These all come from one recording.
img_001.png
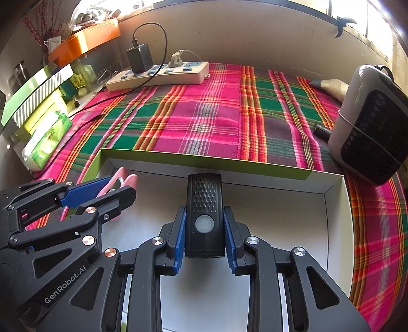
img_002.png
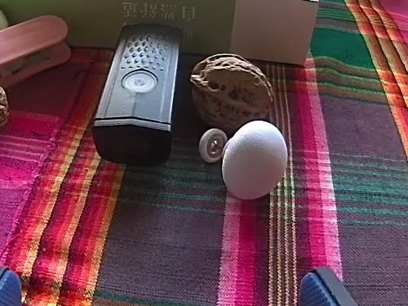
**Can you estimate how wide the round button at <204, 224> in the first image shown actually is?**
Approximately 13 millimeters

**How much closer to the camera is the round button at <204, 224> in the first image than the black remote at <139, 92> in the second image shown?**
46 millimeters

